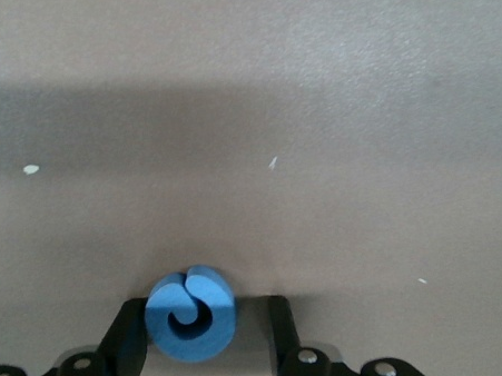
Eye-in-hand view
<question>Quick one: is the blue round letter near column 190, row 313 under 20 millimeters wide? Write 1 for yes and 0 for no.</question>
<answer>0</answer>
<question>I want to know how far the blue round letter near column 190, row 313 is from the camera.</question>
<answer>144 millimeters.</answer>
